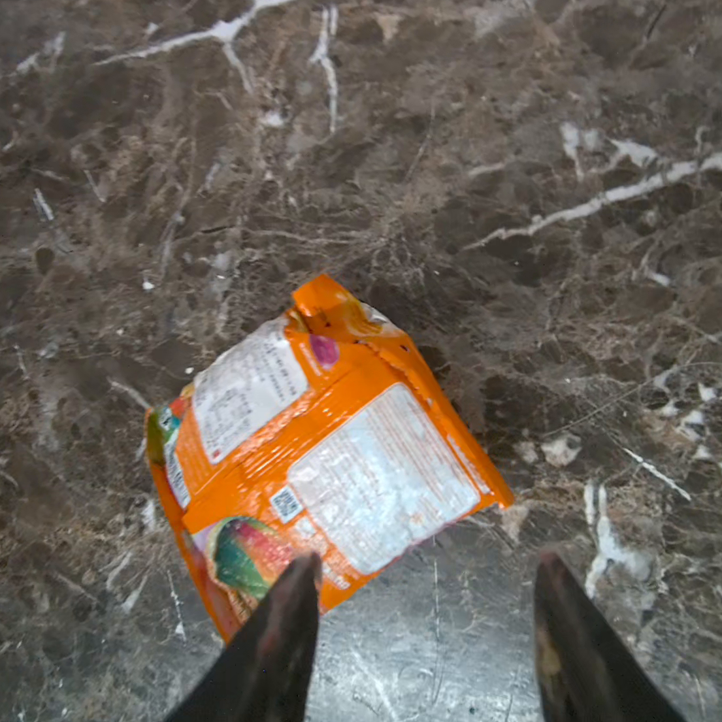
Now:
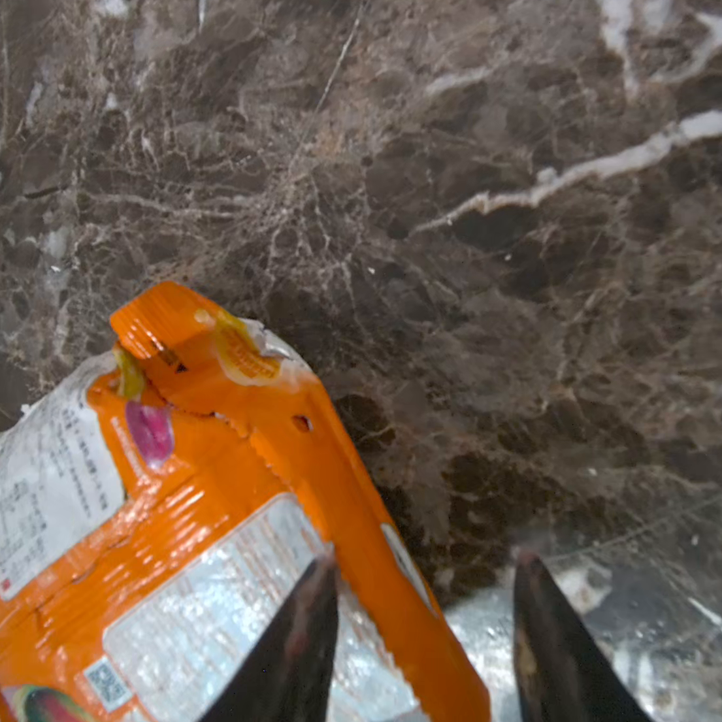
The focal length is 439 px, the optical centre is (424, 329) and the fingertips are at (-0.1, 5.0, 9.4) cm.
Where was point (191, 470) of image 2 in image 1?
[348, 368]
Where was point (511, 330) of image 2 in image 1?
[519, 303]
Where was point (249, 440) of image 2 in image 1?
[379, 353]
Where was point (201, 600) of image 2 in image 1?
[352, 442]
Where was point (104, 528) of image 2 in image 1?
[292, 406]
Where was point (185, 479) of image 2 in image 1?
[344, 374]
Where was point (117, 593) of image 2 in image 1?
[299, 443]
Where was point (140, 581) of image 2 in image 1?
[316, 433]
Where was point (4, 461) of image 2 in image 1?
[213, 382]
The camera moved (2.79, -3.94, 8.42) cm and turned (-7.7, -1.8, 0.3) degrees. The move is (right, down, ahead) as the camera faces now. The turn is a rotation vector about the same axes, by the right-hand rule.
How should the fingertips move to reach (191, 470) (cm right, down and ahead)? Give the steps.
Match in image 1: (348, 368)
Lens distortion: small
Corrected for the turn = (348, 368) rotated by (7.7, 1.8, -0.3) degrees = (362, 309)
Shift in x = 362 - 191 = 171 px
Pixels from centre = 362 - 424 = -62 px
Depth = (focal length * move right - pixels from centre * move ahead) / shift = (439 * 2.79 - (-62) * 8.42) / 171 = (1224.81 - (-522.04)) / 171 = 1746.85 / 171 = 10.2 cm
Right of the camera: about -5.4 cm
Down from the camera: about 3.1 cm
From the fingertips = (right, down, depth) - fingertips = (-5.4, 3.1, 10.2) - (-0.1, 5.0, 9.4) = (-5.3, -1.9, 0.8) cm
Would the fingertips close on that exact spot? no
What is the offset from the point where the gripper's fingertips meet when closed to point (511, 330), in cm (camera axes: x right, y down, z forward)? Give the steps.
Match in image 1: (519, 303)
Lens distortion: small
Corrected for the turn = (519, 303) rotated by (7.7, 1.8, -0.3) degrees = (535, 242)
Shift in y = 242 - 330 = -88 px
Pixels from centre = 242 - 329 = -87 px
Depth = (focal length * move down - pixels from centre * move ahead) / shift = (439 * (-3.94) - (-87) * 8.42) / (-88) = (-1729.66 - (-732.54)) / (-88) = -997.12 / (-88) = 11.3 cm
Right of the camera = (x - centre x) * depth / focal length = (511 - 424) * 11.3 / 439 = 2.2 cm
Down from the camera = (y - centre y) * depth / focal length = (330 - 329) * 11.3 / 439 = 0.0 cm
From the fingertips = (right, down, depth) - fingertips = (2.2, 0.0, 11.3) - (-0.1, 5.0, 9.4) = (2.3, -5.0, 1.9) cm
Would the fingertips close on that exact spot? no
